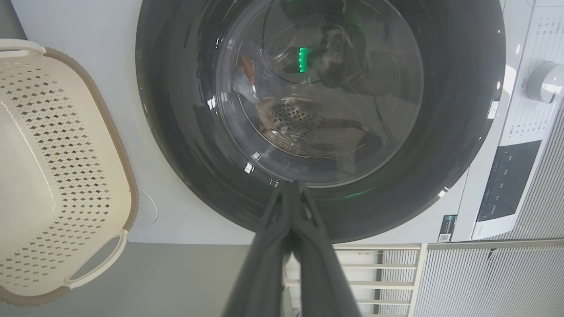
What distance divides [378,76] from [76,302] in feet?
2.250

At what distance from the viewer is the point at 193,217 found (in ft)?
1.686

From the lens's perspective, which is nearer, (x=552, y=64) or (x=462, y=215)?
(x=552, y=64)

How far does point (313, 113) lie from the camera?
1.309 ft

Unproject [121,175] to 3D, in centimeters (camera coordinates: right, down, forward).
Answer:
(-27.8, 3.0, 44.7)

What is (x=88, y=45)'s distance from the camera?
1.292 feet

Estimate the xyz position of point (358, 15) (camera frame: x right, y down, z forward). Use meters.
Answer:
(0.104, -0.195, 0.331)

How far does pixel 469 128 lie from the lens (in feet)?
1.021

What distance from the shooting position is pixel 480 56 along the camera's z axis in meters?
0.282

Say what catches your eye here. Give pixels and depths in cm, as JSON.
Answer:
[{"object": "drum", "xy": [290, 115], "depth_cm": 41.0}]

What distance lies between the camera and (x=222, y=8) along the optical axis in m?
0.329

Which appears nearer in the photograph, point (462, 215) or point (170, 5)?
point (170, 5)

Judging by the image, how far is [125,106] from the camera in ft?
1.403

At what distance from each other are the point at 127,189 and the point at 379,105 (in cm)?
44.5

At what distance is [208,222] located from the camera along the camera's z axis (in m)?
0.513

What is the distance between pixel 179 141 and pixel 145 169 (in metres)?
0.144

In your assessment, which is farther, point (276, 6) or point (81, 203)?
point (81, 203)

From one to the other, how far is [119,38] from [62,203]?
307 mm
